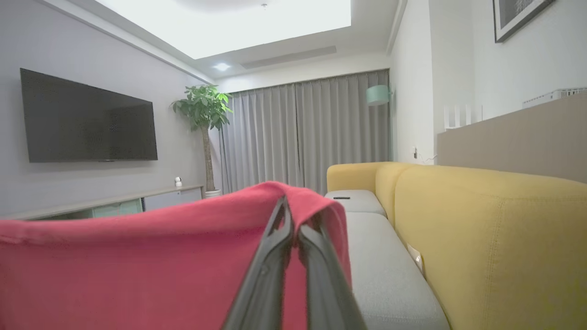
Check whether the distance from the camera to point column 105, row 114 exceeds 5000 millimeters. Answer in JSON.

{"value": false}

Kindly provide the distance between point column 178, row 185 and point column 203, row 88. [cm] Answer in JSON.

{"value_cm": 151.1}

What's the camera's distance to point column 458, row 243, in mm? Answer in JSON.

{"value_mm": 576}

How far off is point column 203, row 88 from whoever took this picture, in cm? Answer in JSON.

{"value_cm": 339.0}

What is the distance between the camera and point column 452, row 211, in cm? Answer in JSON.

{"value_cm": 63.1}

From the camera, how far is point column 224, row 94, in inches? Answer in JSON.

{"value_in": 139.3}

